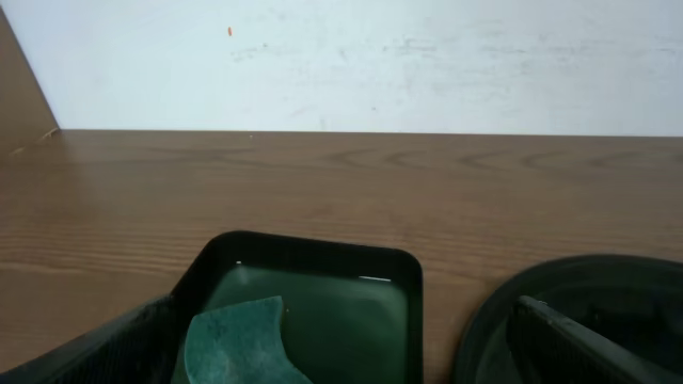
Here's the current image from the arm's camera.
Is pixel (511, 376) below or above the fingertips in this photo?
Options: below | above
below
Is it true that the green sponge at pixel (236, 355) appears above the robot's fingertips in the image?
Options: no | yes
no
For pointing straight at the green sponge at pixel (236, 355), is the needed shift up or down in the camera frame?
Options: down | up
down
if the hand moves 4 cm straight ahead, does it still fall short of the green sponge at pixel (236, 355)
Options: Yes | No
Yes
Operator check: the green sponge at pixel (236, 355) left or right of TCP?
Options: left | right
left
